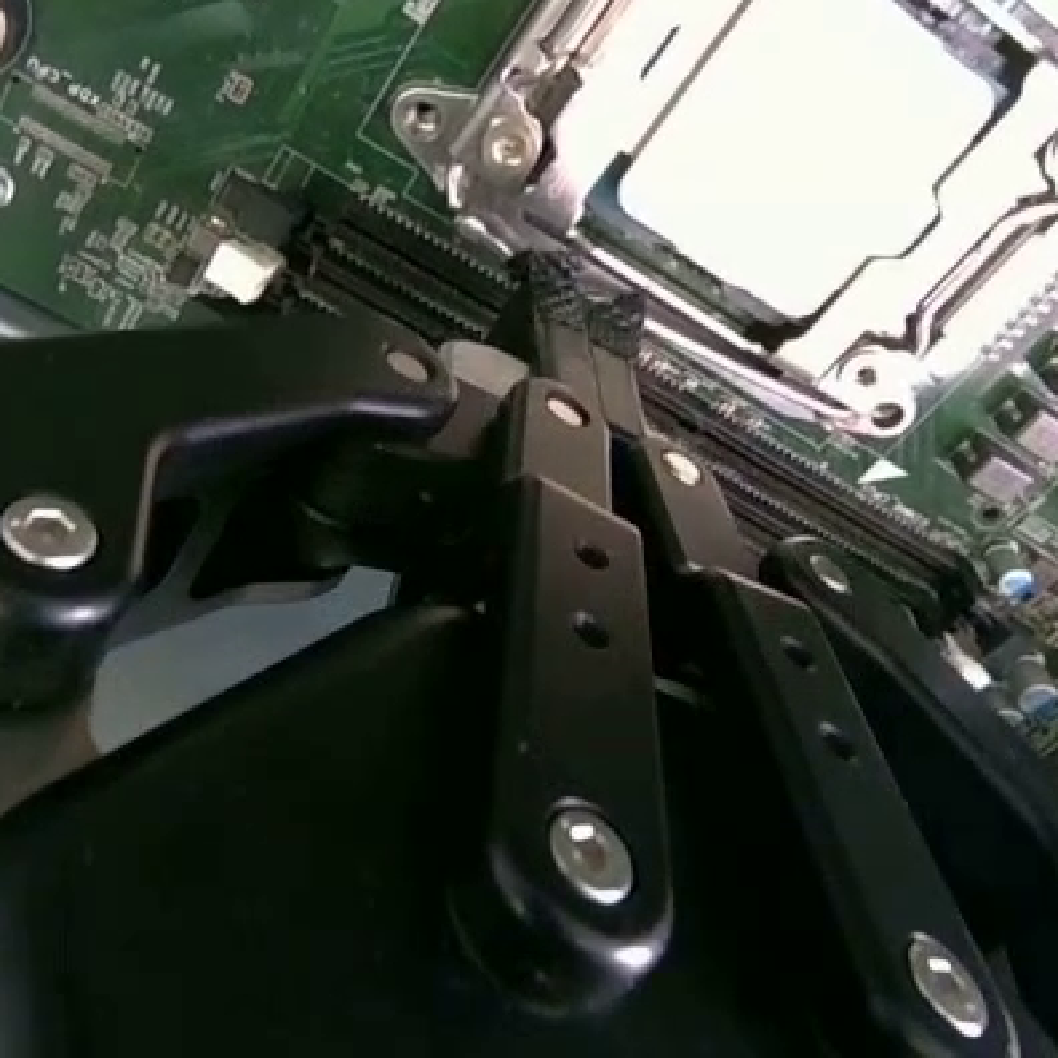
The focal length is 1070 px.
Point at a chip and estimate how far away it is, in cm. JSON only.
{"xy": [821, 129], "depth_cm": 14.9}
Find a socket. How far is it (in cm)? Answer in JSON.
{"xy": [599, 204], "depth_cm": 15.9}
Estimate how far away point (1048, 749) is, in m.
0.23
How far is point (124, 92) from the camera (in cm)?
15.7
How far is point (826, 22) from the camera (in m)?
0.14
